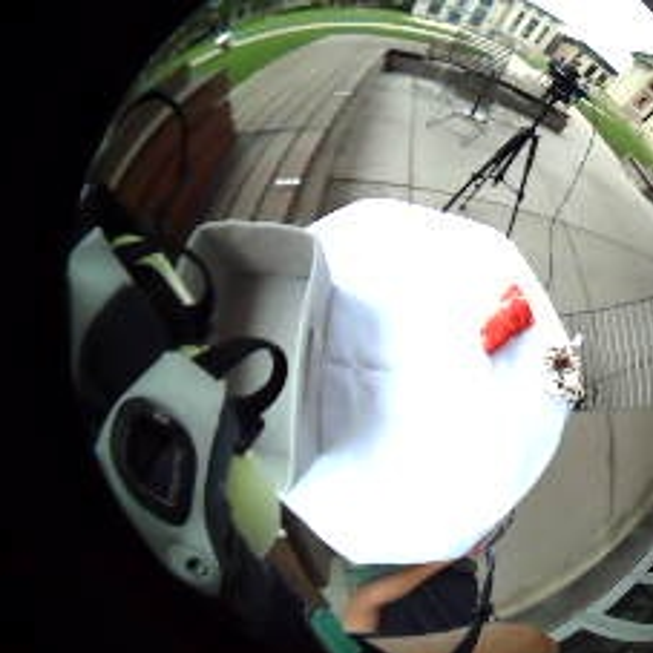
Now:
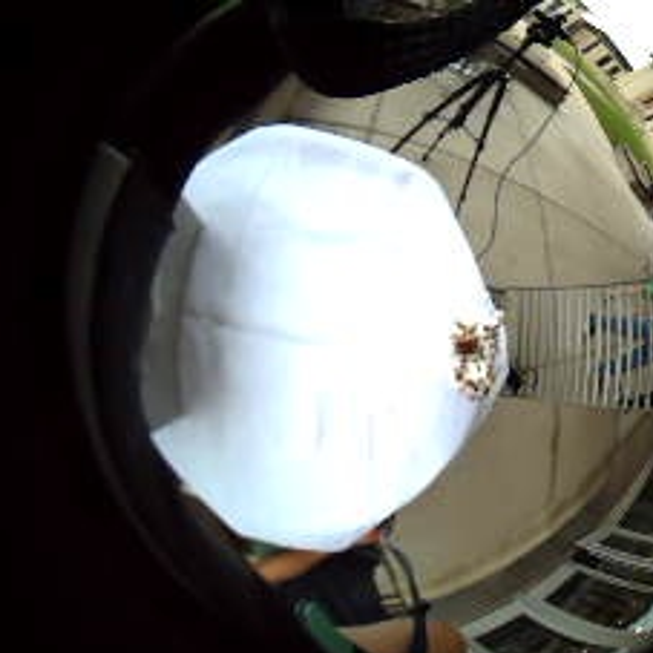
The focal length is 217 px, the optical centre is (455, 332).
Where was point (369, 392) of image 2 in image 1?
[494, 413]
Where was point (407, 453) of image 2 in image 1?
[519, 458]
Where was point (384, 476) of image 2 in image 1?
[503, 480]
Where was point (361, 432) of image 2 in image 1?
[489, 445]
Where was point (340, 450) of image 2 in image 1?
[474, 462]
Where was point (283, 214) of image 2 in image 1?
[413, 283]
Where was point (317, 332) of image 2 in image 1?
[455, 372]
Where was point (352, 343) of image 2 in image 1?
[480, 378]
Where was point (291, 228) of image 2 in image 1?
[423, 295]
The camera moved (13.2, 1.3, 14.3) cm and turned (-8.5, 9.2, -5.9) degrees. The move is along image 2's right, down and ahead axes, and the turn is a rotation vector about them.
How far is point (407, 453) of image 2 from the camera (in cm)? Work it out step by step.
Same point in image 1: (519, 458)
Lens distortion: too large to triangulate
Depth ≈ 35.6 cm
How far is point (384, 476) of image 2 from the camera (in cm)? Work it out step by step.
Same point in image 1: (503, 480)
Lens distortion: too large to triangulate
Depth ≈ 33.3 cm
